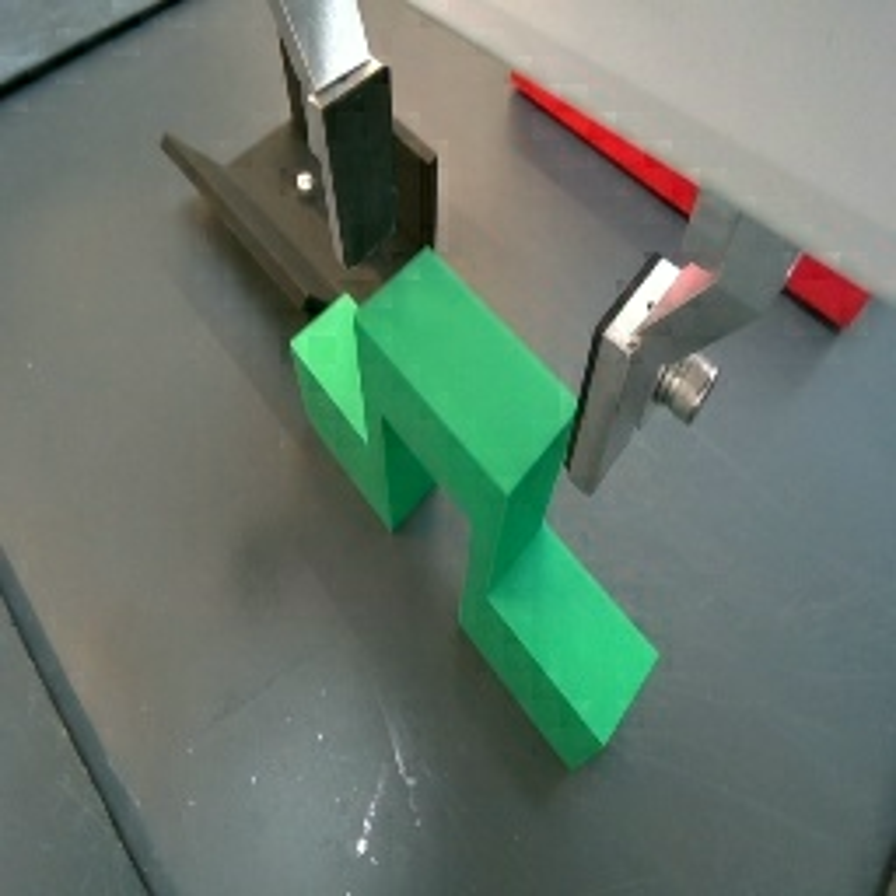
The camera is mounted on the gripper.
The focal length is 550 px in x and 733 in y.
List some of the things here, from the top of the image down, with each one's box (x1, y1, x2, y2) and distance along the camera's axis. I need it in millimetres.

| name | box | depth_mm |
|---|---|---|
| black metal bracket | [161, 46, 438, 315] | 309 |
| red strip | [511, 74, 868, 329] | 283 |
| green block | [294, 252, 658, 766] | 151 |

